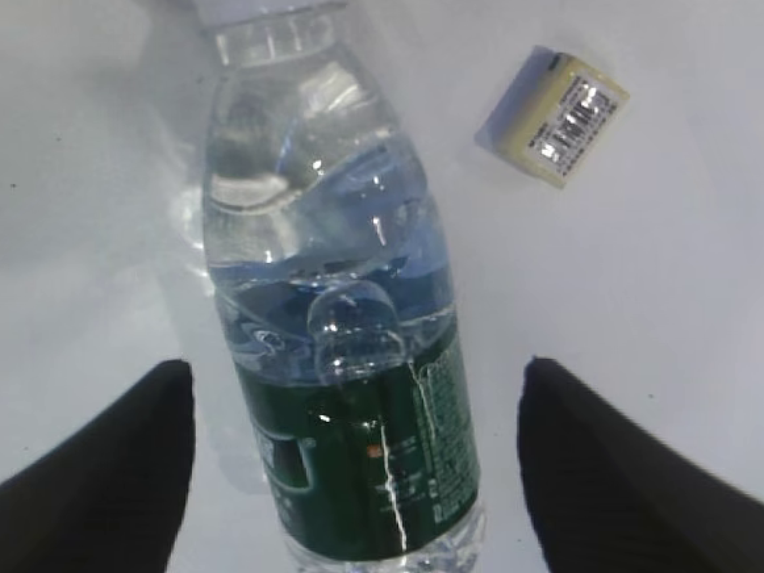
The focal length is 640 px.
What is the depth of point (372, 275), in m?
0.141
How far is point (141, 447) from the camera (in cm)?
9.1
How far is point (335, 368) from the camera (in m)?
0.145
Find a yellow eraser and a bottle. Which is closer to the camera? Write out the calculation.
Yellow eraser: at (555, 117), depth ~ 17.7 cm
Bottle: at (334, 284), depth ~ 14.0 cm
Comparison: 14.0 < 17.7
Closer to the camera: bottle
